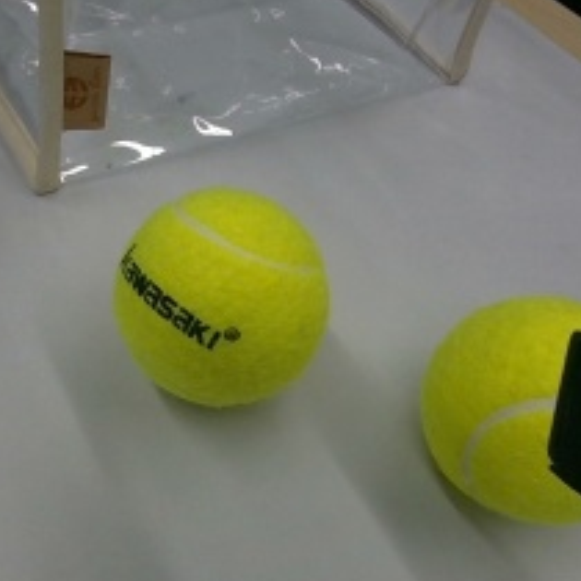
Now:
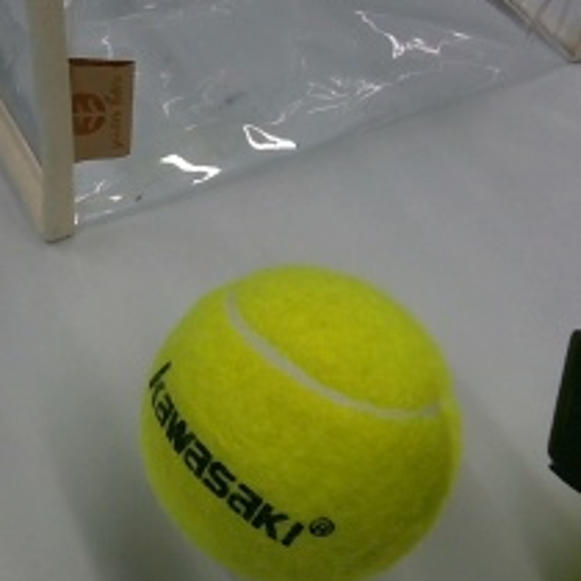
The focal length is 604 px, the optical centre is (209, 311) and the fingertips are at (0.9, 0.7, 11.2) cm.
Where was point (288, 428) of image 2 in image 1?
[211, 269]
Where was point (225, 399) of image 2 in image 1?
[171, 256]
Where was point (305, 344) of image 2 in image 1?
[223, 222]
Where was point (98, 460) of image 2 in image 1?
[78, 341]
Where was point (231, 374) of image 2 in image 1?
[175, 241]
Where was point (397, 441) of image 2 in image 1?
[279, 281]
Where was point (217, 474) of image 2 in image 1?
[165, 304]
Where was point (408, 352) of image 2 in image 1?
[290, 233]
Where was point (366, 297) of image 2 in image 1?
[264, 201]
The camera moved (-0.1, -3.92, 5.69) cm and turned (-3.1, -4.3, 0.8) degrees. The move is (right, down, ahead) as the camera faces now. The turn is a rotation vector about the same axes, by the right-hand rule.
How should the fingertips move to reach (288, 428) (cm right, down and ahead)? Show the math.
Same point in image 1: (211, 269)
Lens distortion: small
With the camera's turn undone = (211, 269) rotated by (3.1, 4.3, -0.8) degrees = (256, 235)
Disparity in y = 235 - 428 = -193 px
Pixels from centre = 235 - 311 = -76 px
Depth = (focal length * move down - pixels from centre * move ahead) / disparity = (604 * (-3.92) - (-76) * 5.69) / (-193) = (-2367.68 - (-432.44)) / (-193) = -1935.24 / (-193) = 10.0 cm
Right of the camera = (x - centre x) * depth / focal length = (288 - 209) * 10.0 / 604 = 1.3 cm
Down from the camera = (y - centre y) * depth / focal length = (428 - 311) * 10.0 / 604 = 1.9 cm
From the fingertips = (right, down, depth) - fingertips = (1.3, 1.9, 10.0) - (0.9, 0.7, 11.2) = (0.4, 1.2, -1.2) cm
Between the fingers? yes
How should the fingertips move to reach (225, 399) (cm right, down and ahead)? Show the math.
Same point in image 1: (171, 256)
Lens distortion: small
With the camera's turn undone = (171, 256) rotated by (3.1, 4.3, -0.8) degrees = (215, 223)
Disparity in y = 223 - 399 = -176 px
Pixels from centre = 223 - 311 = -88 px
Depth = (focal length * move down - pixels from centre * move ahead) / disparity = (604 * (-3.92) - (-88) * 5.69) / (-176) = (-2367.68 - (-500.72)) / (-176) = -1866.96 / (-176) = 10.6 cm
Right of the camera = (x - centre x) * depth / focal length = (225 - 209) * 10.6 / 604 = 0.3 cm
Down from the camera = (y - centre y) * depth / focal length = (399 - 311) * 10.6 / 604 = 1.5 cm
From the fingertips = (right, down, depth) - fingertips = (0.3, 1.5, 10.6) - (0.9, 0.7, 11.2) = (-0.6, 0.8, -0.6) cm
Between the fingers? yes
